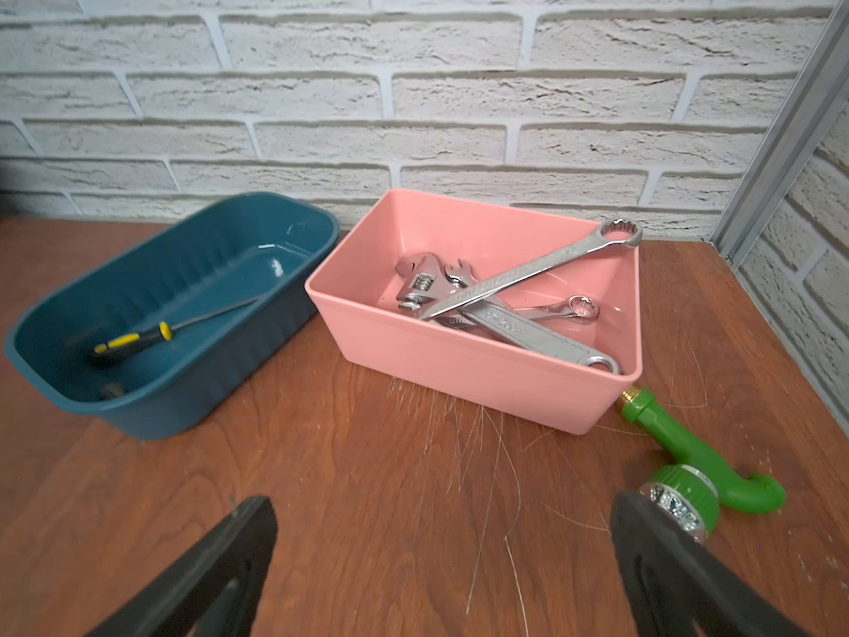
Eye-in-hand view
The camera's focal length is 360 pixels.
(1) Along the approach axis only, how far from the fingertips to the long wrench located at (527, 275)?
Solution: 25.5 centimeters.
(2) whats the distance to the adjustable wrench located at (510, 325) from the gripper fingers
Solution: 22.9 centimeters.
(3) Does the blue tub located at (173, 309) lie closer than 80 centimeters to the tips of the claw? (Y/N)
Solution: Y.
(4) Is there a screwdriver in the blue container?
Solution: Yes, a screwdriver is lying in the blue container.
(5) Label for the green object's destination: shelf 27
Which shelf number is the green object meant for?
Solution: The green object is meant for shelf 27.
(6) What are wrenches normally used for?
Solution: Turning nuts and bolts.
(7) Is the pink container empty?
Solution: No, it holds wrenches.
